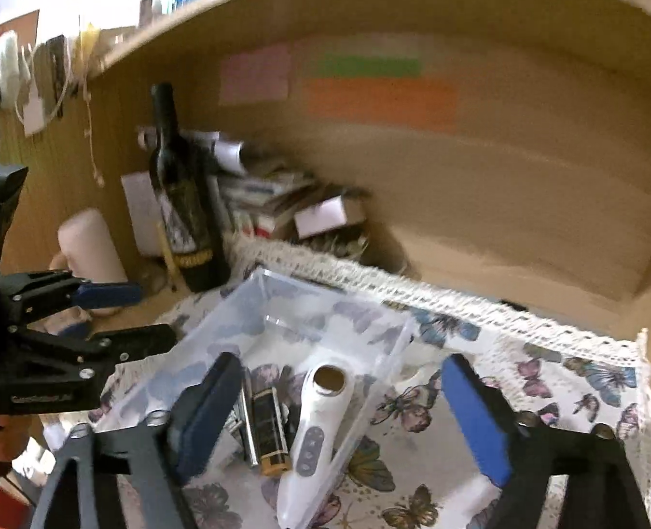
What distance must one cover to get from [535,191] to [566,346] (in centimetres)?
19.4

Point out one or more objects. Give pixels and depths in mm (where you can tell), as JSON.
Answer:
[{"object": "clear plastic bin", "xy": [300, 309]}, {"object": "butterfly-print cloth", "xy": [532, 387], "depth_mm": 235}, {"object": "black-and-gold lighter", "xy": [269, 425], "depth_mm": 209}, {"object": "dark wine bottle", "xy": [180, 203], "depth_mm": 335}, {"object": "desk", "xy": [518, 260], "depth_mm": 344}]

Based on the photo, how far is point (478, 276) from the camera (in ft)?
1.264

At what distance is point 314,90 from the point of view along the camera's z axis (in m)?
0.374

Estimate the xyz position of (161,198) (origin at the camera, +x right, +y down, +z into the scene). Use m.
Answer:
(-0.208, -0.086, 0.331)

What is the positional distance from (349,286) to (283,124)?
269 millimetres

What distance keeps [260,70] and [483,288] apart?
1.563ft

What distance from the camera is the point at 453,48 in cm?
25.7

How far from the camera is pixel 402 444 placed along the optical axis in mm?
211

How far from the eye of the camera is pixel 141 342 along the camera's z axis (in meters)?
0.141

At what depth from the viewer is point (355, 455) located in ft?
0.679

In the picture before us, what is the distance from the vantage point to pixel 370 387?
26.3 centimetres

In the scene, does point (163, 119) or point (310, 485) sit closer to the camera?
point (310, 485)

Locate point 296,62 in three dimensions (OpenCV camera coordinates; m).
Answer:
(-0.046, -0.294, 0.360)

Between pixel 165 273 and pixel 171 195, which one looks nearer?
pixel 171 195

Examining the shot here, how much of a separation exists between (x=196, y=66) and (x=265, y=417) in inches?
22.75

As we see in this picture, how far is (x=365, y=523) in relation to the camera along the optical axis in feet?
0.505
